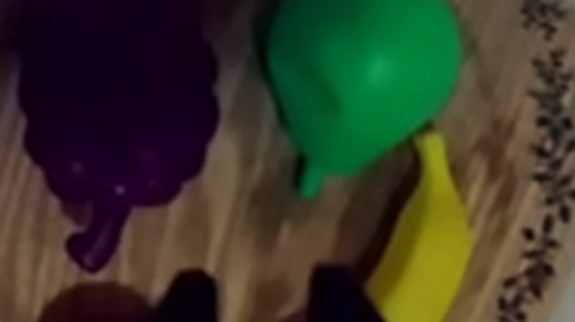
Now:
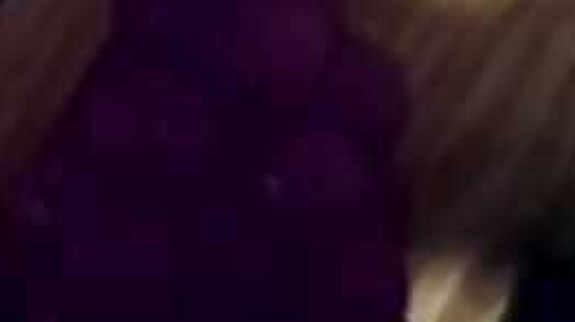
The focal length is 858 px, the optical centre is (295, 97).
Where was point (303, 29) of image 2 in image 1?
out of view
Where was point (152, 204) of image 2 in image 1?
out of view
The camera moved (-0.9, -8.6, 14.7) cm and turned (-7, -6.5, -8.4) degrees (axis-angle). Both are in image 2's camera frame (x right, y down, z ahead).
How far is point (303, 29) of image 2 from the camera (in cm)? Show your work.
In image 1: out of view, so can't triangulate
Depth by eye: about 10.2 cm
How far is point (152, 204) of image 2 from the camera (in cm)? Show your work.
In image 1: out of view, so can't triangulate
Depth by eye: about 10.0 cm
